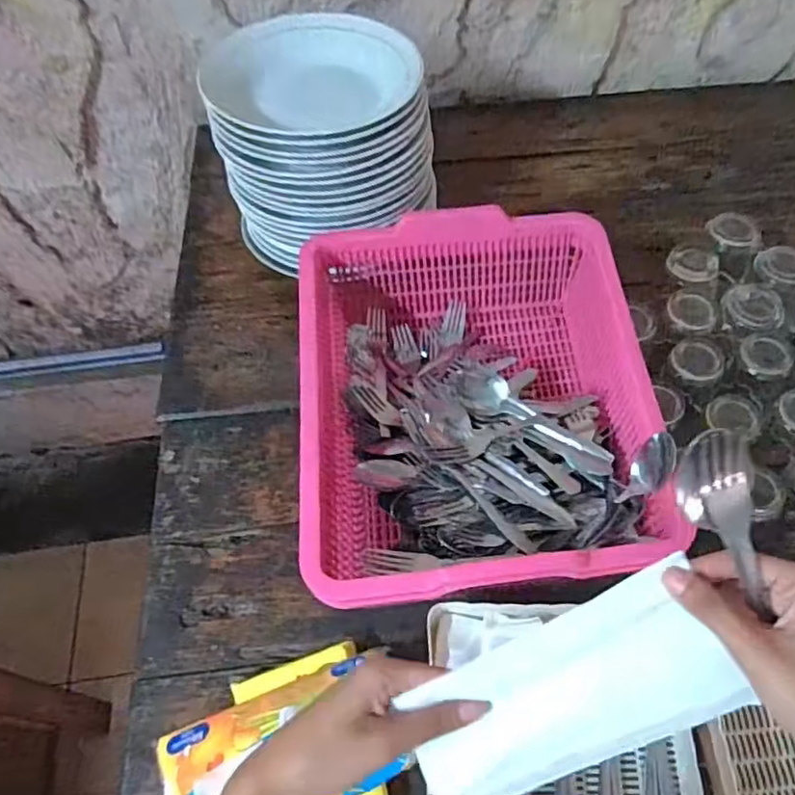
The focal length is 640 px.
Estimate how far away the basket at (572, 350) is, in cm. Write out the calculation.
Edges: (497, 206), (497, 588)
Physical span ~ 37.1 cm
Span in pixels = 588 - 206 = 382 px
Distance = focal length * physical span / span in pixels = 640 * 37.1 / 382 = 62.2 cm
